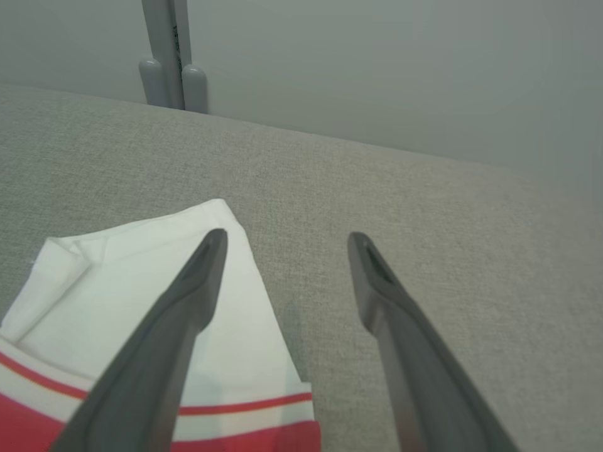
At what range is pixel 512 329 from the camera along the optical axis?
0.710 feet

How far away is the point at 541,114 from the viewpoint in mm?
499

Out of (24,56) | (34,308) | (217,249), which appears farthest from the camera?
(24,56)

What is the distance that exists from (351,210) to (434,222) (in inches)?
2.89

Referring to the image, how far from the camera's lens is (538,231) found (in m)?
0.29

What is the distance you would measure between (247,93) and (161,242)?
412 millimetres

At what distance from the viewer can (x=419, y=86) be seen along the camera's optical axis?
0.48 metres

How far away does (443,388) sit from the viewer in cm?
6.0

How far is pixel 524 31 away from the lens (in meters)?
0.41

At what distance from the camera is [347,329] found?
18.7 cm

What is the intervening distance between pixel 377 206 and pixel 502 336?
0.13m

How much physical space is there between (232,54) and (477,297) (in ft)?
1.52

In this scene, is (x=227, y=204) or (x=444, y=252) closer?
(x=227, y=204)

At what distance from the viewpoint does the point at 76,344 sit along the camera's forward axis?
14.8cm

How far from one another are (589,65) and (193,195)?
1.870 ft

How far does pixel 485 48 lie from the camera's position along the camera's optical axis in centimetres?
42.8

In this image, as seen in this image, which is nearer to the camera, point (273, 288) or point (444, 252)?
point (273, 288)

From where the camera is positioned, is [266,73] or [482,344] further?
[266,73]

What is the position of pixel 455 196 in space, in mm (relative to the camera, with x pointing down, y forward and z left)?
(-27, 289, -143)

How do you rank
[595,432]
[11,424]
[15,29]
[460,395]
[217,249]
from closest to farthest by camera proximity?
1. [460,395]
2. [217,249]
3. [11,424]
4. [595,432]
5. [15,29]

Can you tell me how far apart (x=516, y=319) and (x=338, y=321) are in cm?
13.6

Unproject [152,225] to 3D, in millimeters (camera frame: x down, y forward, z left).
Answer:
(0, 192, 95)

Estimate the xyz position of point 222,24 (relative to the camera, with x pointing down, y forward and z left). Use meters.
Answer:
(-0.288, 0.425, 0.113)
